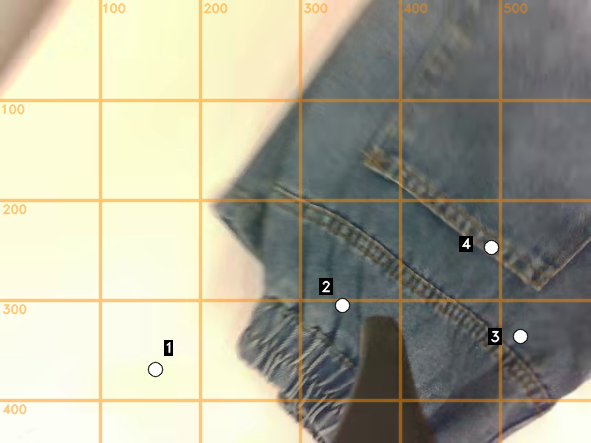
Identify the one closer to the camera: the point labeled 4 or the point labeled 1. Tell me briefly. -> The point labeled 4, I think.
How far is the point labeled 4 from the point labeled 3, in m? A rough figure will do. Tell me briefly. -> My estimate is 0.05 meters.
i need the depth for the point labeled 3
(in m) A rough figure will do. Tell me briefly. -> About 0.28 meters from the camera.
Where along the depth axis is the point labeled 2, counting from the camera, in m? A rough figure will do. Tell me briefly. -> About 0.30 meters from the camera.
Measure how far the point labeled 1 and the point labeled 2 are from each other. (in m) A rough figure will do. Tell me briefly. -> The distance is about 0.12 meters.
